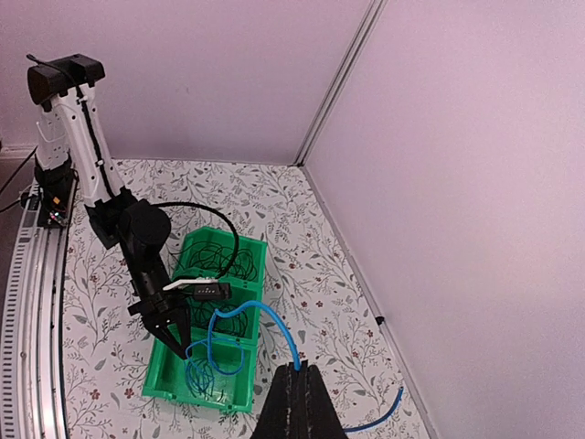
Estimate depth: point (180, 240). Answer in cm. 69.4 centimetres
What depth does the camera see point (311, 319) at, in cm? 67.7 centimetres
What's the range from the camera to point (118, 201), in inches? 16.7 inches
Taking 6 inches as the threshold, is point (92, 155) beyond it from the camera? yep
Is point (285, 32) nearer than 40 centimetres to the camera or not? nope
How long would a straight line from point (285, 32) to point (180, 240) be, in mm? 602 millimetres
